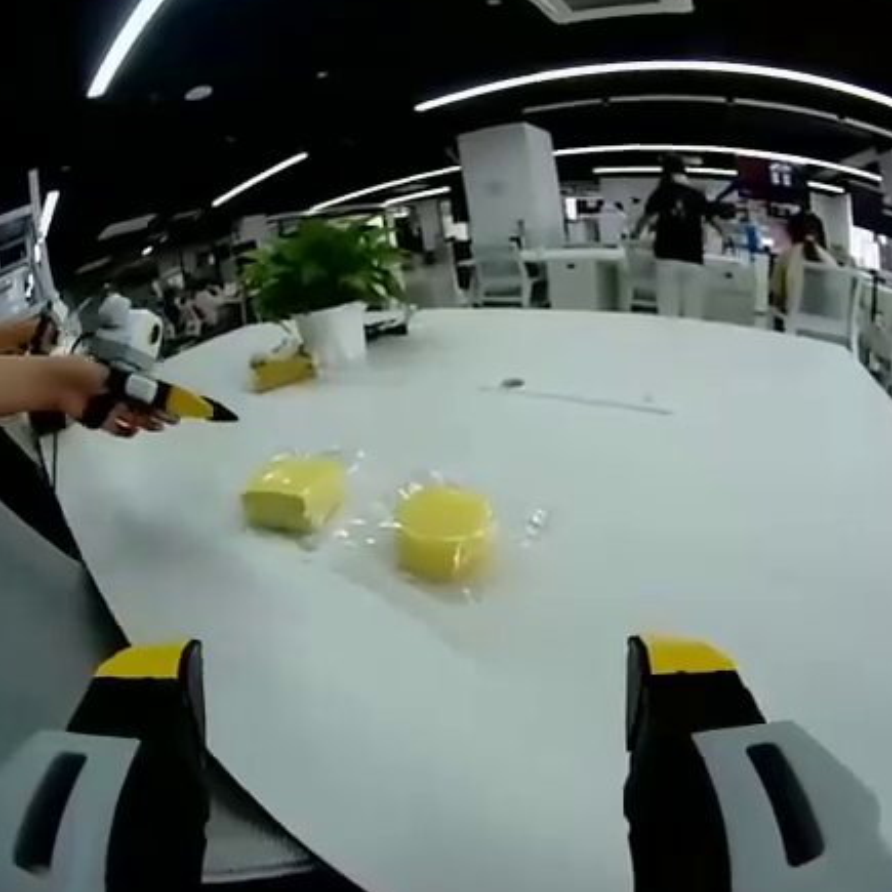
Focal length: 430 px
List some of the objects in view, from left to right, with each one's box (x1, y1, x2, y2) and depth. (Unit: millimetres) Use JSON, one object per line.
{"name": "yellow object", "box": [94, 642, 187, 679], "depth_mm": 84}
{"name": "yellow object", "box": [242, 455, 344, 533], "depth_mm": 388}
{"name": "green potted plant", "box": [242, 219, 404, 365], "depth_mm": 800}
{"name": "yellow object", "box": [252, 353, 316, 394], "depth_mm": 838}
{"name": "yellow object", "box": [396, 486, 496, 582], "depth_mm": 310}
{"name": "white chair", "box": [474, 246, 533, 308], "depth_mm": 3420}
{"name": "white chair", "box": [621, 242, 658, 312], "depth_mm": 2663}
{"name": "yellow object", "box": [642, 636, 736, 675], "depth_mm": 86}

